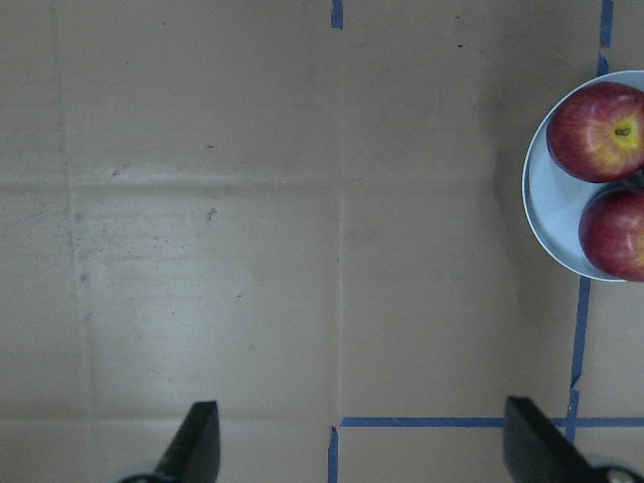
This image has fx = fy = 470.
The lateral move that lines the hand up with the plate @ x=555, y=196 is twenty centimetres to the right.
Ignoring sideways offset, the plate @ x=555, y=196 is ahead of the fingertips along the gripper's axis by twenty-seven centimetres.
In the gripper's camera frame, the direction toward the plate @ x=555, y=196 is up.
